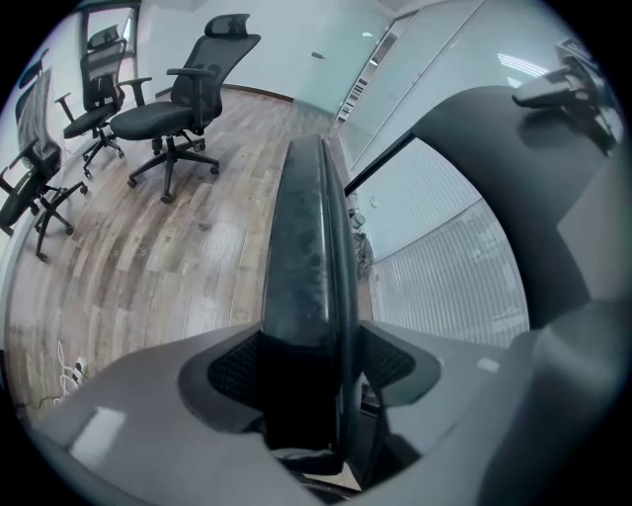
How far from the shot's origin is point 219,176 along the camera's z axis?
87.7 centimetres

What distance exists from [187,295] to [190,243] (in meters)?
0.26

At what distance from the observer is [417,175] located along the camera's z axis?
0.70m

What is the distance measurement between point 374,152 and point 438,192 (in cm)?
78.2

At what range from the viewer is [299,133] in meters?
1.54

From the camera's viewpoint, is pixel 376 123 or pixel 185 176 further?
pixel 376 123

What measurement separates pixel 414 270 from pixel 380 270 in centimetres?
25.1

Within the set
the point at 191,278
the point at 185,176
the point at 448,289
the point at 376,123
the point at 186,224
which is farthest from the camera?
the point at 376,123

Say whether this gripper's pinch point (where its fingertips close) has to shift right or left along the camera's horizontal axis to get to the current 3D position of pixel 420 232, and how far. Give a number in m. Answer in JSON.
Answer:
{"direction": "right", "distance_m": 0.543}

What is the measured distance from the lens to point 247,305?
63.1 centimetres

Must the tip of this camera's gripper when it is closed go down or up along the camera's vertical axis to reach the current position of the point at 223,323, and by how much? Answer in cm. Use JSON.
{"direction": "down", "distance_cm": 27.2}

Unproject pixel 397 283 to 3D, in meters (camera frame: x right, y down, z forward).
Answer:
(0.479, 0.191, 0.763)

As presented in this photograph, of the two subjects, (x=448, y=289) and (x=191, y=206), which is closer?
(x=448, y=289)

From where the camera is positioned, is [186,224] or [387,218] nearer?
[186,224]

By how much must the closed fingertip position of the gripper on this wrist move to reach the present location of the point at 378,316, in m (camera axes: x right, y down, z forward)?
(0.403, 0.364, 0.723)

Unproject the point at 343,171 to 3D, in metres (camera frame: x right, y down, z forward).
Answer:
(0.330, -0.833, 1.475)

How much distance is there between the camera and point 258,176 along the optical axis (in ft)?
3.27

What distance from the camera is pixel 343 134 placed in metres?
1.81

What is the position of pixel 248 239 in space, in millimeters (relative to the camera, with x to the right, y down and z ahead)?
(-345, -52, 771)

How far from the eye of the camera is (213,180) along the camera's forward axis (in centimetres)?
84.5

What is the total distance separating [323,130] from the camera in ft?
6.08

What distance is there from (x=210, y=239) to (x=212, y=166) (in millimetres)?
550

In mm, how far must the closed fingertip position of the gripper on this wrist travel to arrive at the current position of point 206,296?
691

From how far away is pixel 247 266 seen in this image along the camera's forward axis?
2.329 ft

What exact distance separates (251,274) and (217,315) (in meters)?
0.25

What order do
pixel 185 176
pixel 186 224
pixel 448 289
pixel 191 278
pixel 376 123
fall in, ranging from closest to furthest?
pixel 448 289, pixel 191 278, pixel 186 224, pixel 185 176, pixel 376 123

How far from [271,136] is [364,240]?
1396 millimetres
